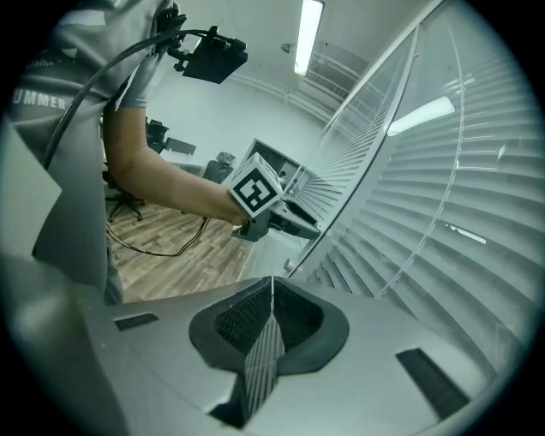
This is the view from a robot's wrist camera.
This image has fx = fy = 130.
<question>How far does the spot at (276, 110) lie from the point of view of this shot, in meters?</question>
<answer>Estimated at 2.372m.</answer>
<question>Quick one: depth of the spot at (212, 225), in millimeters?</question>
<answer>The spot at (212, 225) sits about 2328mm away.</answer>
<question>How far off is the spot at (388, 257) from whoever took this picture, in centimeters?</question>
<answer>It's roughly 12.8cm from the lens.</answer>
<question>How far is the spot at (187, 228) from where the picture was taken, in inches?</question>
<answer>That's 72.4in.</answer>
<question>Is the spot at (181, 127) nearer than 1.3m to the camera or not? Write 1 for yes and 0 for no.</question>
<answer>0</answer>
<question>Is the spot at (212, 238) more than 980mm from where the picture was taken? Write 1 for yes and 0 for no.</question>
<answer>1</answer>
